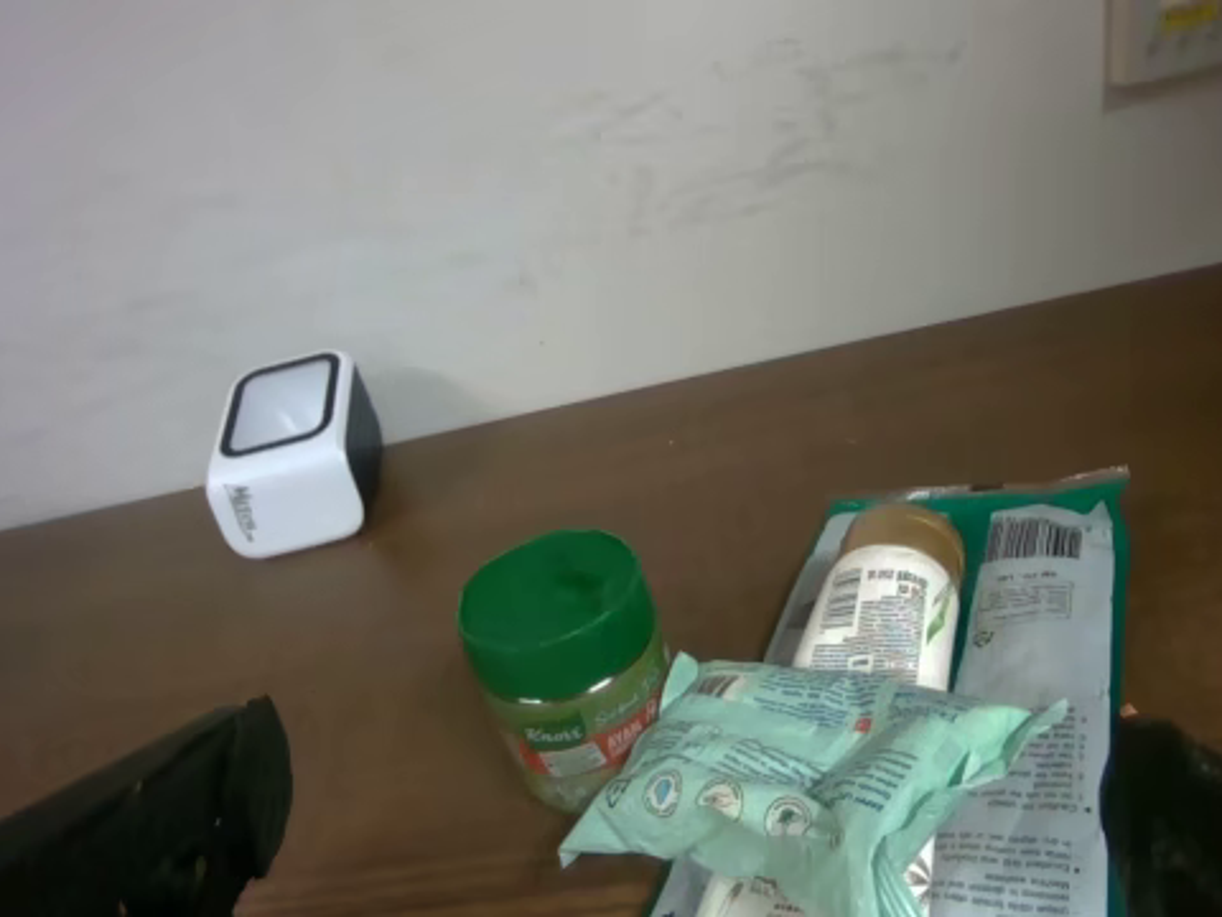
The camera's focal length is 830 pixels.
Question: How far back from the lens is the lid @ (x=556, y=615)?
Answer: Approx. 27.0 centimetres

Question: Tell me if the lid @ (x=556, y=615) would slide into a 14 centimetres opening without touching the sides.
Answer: Yes

